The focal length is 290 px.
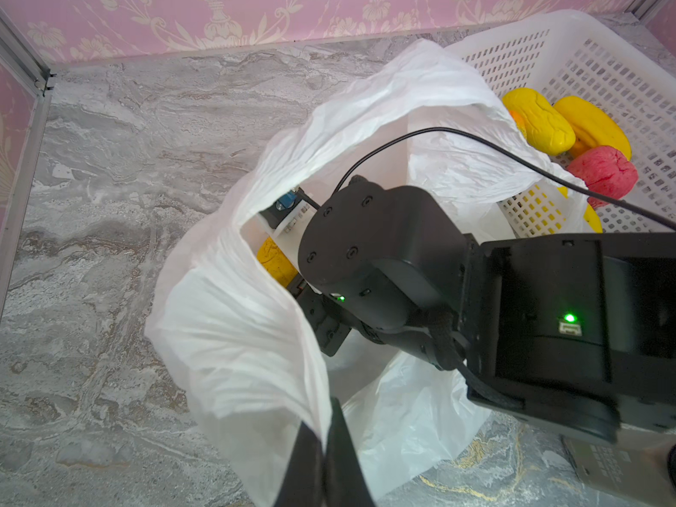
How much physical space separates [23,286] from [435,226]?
17.72 inches

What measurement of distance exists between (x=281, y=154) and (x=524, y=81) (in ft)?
1.678

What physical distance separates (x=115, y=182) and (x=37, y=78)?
11.53 inches

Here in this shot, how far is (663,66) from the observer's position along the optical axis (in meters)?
0.561

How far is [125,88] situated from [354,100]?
479mm

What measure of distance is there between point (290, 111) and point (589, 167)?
40.6 cm

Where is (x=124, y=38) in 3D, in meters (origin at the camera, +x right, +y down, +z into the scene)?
(-0.365, -0.342, 0.467)

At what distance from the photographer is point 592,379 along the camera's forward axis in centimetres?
11.7

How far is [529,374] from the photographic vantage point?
131mm

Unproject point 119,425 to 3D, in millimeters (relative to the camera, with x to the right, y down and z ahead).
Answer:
(-215, 158, 277)

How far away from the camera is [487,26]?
589 millimetres

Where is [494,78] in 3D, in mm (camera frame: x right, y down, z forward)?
(232, -245, 439)

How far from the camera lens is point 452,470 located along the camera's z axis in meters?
0.290

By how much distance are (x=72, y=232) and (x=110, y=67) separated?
0.944 ft

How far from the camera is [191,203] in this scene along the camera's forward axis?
375 mm

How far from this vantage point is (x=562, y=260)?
141 millimetres

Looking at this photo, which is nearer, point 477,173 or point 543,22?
point 477,173

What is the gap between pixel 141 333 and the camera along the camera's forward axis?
30.9 cm

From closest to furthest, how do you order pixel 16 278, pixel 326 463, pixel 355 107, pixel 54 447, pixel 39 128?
pixel 326 463 < pixel 355 107 < pixel 54 447 < pixel 16 278 < pixel 39 128

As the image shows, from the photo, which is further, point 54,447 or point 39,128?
point 39,128

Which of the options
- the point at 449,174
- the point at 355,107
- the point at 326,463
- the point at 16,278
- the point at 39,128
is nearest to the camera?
the point at 326,463

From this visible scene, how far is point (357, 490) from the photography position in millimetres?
61

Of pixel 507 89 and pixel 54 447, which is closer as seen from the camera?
pixel 54 447
